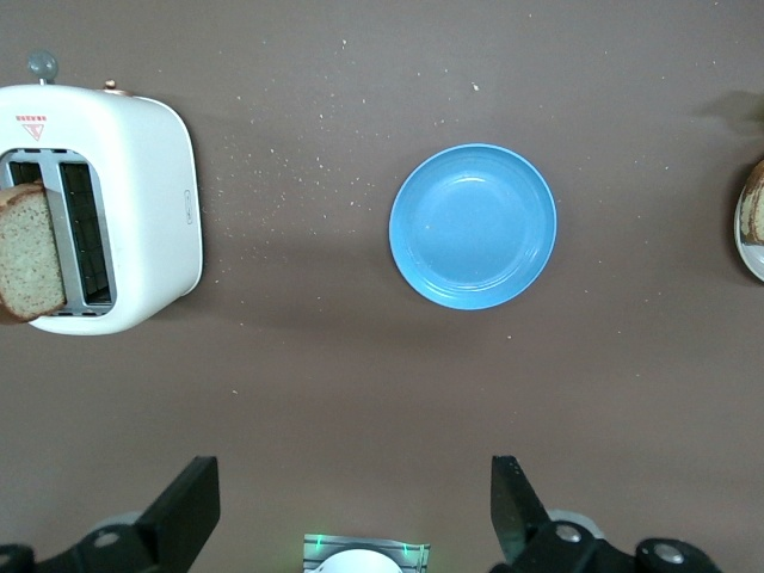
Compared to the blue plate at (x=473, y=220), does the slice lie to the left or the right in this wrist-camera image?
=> Left
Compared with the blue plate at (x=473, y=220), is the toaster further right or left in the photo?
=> Left
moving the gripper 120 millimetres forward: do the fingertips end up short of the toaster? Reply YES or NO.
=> YES
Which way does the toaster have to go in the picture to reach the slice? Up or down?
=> Down
